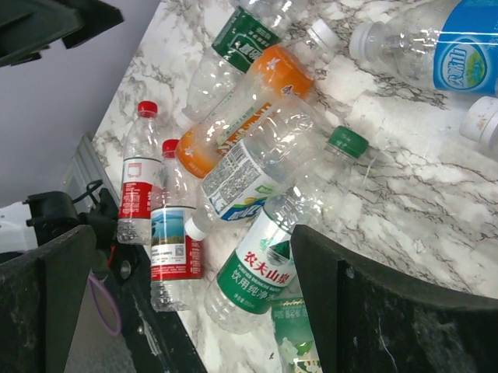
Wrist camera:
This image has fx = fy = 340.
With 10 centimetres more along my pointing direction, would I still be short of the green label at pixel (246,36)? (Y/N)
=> Y.
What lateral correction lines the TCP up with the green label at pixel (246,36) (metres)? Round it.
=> 0.06 metres to the right.
